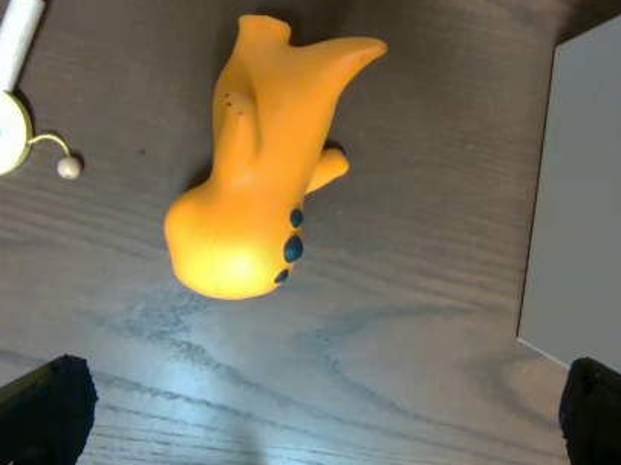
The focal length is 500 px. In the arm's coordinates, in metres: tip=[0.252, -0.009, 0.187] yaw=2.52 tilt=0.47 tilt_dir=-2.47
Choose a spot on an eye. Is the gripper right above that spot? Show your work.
Eye: at (294, 245)
Spot straight below the gripper: (276, 278)
Offset right in the picture ~ 0.008 m
Offset up in the picture ~ 0.016 m
Picture right, in the arm's axes = (cos(yaw), sin(yaw)) = (cos(2.52), sin(2.52)) = (-0.813, 0.582)
Picture up, in the arm's axes = (-sin(yaw), cos(yaw)) = (-0.582, -0.813)
Move = offset right * picture right + offset up * picture up = 0.008 * (-0.813, 0.582) + 0.016 * (-0.582, -0.813) = (-0.016, -0.008) m
New position = tip + move = (0.252, -0.009) + (-0.016, -0.008) = (0.236, -0.017) m
Distance to move = sqrt((-0.016)**2 + (-0.008)**2) = 0.018 m
Lined up (within 0.02 m)? 0.018 < 0.02, so yes
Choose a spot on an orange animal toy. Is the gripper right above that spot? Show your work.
Orange animal toy: at (233, 225)
Spot straight below the gripper: (276, 278)
Offset right in the picture ~ -0.020 m
Offset up in the picture ~ 0.025 m
Picture right, in the arm's axes = (cos(yaw), sin(yaw)) = (cos(2.52), sin(2.52)) = (-0.813, 0.582)
Picture up, in the arm's axes = (-sin(yaw), cos(yaw)) = (-0.582, -0.813)
Move = offset right * picture right + offset up * picture up = -0.020 * (-0.813, 0.582) + 0.025 * (-0.582, -0.813) = (0.002, -0.032) m
New position = tip + move = (0.252, -0.009) + (0.002, -0.032) = (0.254, -0.041) m
Distance to move = sqrt(0.002**2 + (-0.032)**2) = 0.032 m
Lined up (within 0.02 m)? 0.032 >= 0.02, so no
